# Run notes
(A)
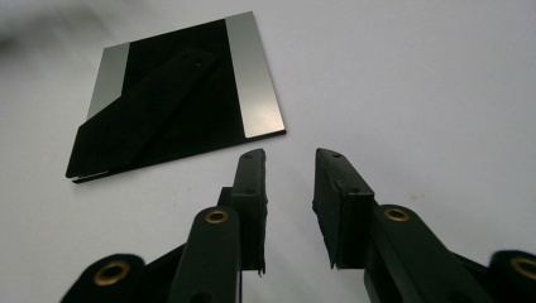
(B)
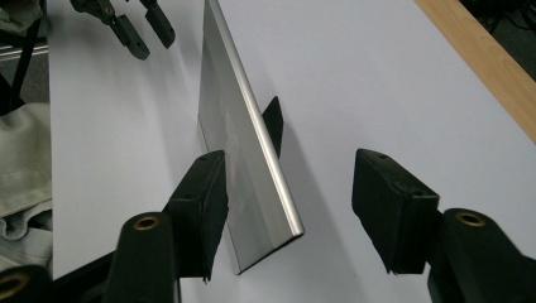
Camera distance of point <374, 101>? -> 12.9 in
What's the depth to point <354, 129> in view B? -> 12.3 in
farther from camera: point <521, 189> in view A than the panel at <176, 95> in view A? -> no
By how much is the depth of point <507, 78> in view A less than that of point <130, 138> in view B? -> 4.3 in
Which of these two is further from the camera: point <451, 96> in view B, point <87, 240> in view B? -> point <451, 96> in view B
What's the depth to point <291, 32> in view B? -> 14.8 in
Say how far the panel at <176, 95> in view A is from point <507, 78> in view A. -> 9.8 in
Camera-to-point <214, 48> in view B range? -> 7.2 in
